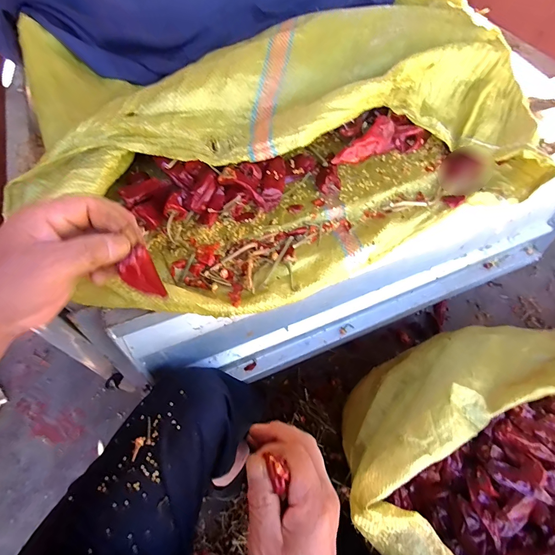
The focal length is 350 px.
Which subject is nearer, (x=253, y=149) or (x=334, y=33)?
(x=253, y=149)

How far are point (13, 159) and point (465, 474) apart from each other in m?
0.831

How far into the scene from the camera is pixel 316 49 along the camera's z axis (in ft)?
1.622

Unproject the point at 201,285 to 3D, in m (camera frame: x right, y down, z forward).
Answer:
(-0.088, 0.010, 0.400)

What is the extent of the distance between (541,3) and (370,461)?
143.3 centimetres

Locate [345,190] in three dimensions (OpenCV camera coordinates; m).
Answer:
(0.095, -0.121, 0.483)

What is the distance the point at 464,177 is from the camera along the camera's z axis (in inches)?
19.48

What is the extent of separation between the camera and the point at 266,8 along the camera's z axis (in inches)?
24.18

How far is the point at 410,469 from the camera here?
40.3cm

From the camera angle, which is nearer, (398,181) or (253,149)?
(253,149)

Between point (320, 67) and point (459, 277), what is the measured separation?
0.496 meters

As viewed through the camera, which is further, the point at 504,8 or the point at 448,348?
the point at 504,8

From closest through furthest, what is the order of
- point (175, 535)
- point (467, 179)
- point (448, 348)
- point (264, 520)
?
1. point (264, 520)
2. point (175, 535)
3. point (467, 179)
4. point (448, 348)

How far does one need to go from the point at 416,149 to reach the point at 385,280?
0.222 metres

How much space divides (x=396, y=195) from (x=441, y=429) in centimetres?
32.1

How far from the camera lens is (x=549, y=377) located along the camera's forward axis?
0.524 m

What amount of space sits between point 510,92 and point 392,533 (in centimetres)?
63.3

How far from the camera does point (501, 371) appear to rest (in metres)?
0.542

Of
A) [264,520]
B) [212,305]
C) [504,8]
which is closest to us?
[264,520]

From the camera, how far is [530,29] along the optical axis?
1117mm

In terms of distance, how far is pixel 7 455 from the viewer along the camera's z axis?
0.806m

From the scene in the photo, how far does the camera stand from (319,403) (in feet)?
2.782

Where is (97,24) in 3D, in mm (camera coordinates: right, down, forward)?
(-292, -411, 563)
